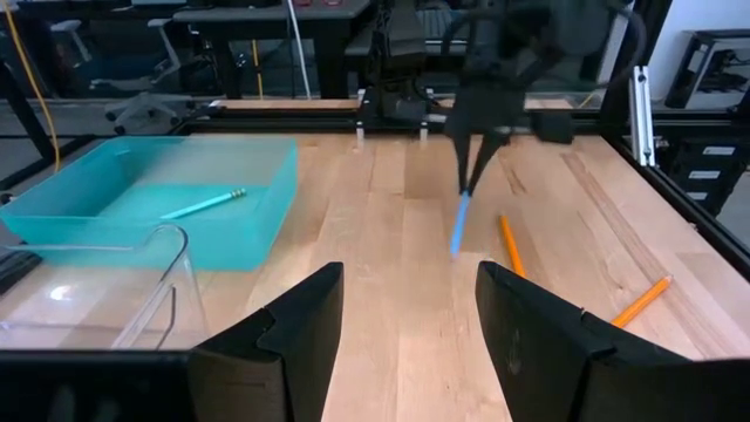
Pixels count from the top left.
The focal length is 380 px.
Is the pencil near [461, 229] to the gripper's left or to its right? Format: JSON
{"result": "right"}

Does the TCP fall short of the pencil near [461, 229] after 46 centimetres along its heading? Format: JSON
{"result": false}

